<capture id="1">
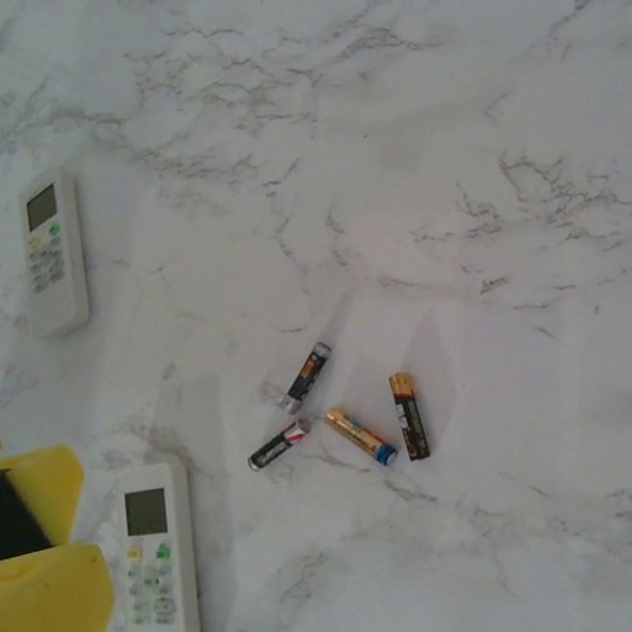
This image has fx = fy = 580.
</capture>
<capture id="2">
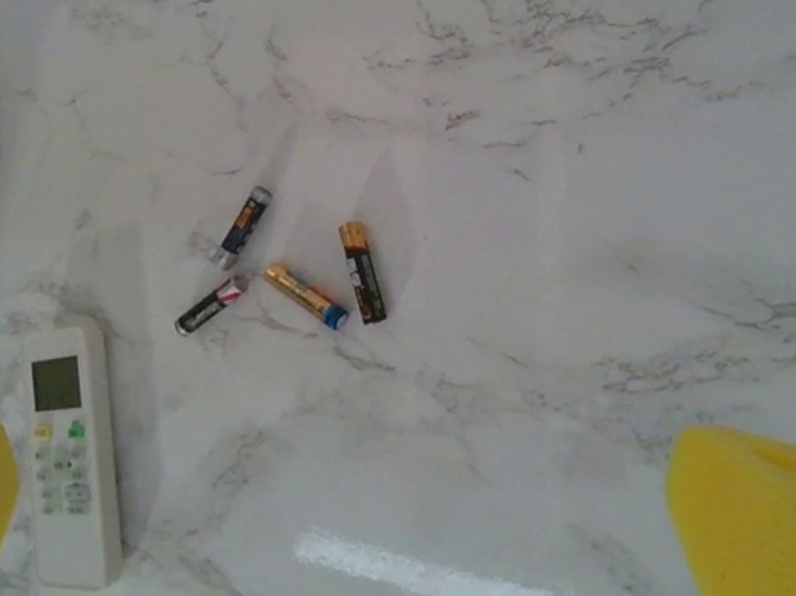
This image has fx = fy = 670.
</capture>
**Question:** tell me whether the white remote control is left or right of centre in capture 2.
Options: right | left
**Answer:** left

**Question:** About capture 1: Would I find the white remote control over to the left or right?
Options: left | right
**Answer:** left

